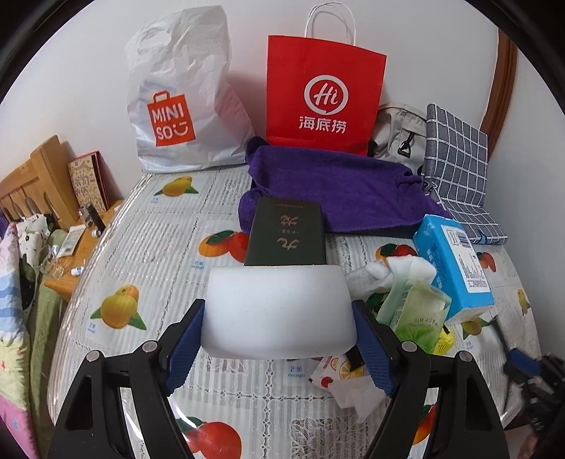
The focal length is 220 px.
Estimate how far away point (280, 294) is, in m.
0.107
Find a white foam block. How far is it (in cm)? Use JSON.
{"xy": [260, 311], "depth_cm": 10.1}
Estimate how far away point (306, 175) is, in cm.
40.3
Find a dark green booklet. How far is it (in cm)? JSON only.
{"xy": [287, 228], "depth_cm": 22.5}
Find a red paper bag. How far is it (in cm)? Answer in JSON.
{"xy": [324, 87], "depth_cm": 32.2}
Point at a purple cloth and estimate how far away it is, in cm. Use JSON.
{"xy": [362, 193], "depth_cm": 38.2}
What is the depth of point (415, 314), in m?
0.163
